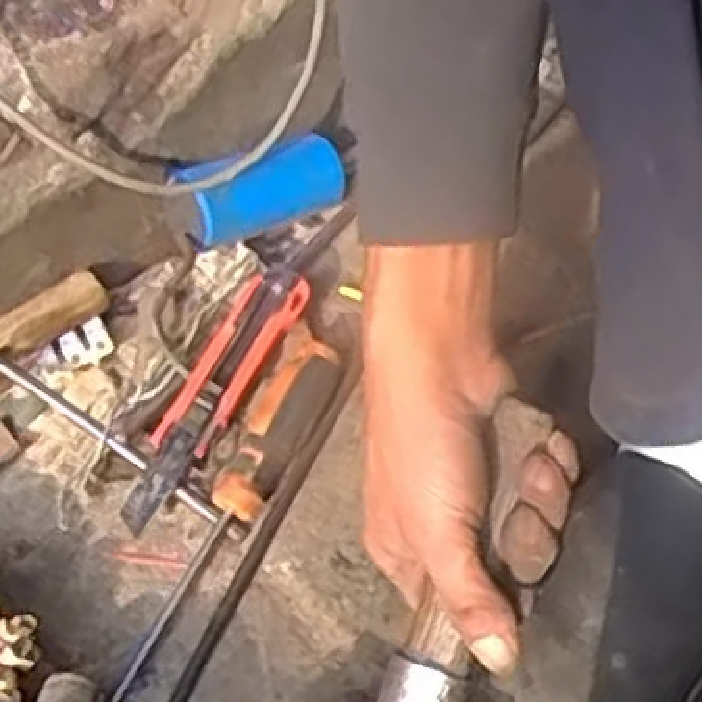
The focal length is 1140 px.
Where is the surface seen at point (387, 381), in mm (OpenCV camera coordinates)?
(15, 12, 459)

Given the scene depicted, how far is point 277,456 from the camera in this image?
2.025 feet

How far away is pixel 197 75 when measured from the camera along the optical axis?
0.67m

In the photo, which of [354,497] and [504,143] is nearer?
[504,143]

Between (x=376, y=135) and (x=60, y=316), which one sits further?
(x=60, y=316)

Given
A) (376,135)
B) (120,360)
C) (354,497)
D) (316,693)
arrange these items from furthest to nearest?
(120,360) → (354,497) → (316,693) → (376,135)

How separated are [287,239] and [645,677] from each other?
37.7 cm

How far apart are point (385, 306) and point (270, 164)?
27.4 cm

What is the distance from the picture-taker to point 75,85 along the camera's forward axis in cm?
65.6

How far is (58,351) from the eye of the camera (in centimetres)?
67.8

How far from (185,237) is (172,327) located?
6.9cm

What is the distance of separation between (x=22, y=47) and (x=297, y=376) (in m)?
0.25

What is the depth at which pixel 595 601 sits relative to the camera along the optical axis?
517mm

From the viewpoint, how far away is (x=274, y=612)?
58.3cm

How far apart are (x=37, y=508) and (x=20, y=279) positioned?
132mm

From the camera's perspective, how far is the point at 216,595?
0.60 meters

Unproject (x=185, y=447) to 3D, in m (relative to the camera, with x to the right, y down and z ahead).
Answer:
(-0.090, 0.052, 0.625)

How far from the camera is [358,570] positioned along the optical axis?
59.1 cm

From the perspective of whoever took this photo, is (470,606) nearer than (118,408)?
Yes

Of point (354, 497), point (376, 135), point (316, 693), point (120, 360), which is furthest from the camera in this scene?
point (120, 360)

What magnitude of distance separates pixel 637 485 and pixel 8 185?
1.235 feet

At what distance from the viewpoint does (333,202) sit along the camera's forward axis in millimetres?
751

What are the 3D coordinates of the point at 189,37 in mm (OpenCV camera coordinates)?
(-95, -184, 671)
